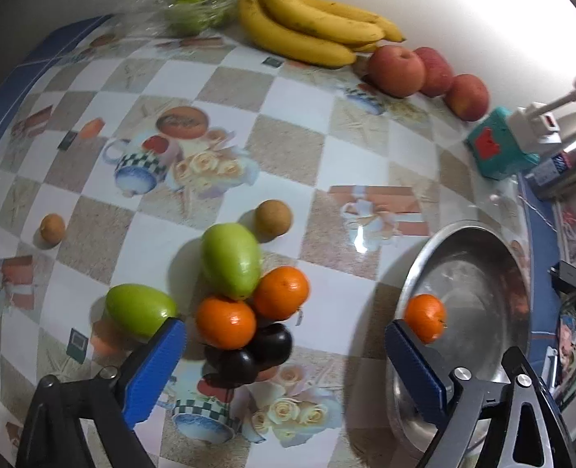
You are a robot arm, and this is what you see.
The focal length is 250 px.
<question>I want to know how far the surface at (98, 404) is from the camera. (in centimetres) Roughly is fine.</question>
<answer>4 centimetres.</answer>
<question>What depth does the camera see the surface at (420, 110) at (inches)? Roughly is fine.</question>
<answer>11 inches.</answer>
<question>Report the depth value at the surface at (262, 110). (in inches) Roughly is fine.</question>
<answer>9 inches.</answer>
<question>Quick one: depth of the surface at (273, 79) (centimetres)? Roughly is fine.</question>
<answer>24 centimetres.</answer>
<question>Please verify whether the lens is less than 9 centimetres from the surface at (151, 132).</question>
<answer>No.</answer>
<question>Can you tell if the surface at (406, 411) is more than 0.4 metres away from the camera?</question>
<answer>No.</answer>
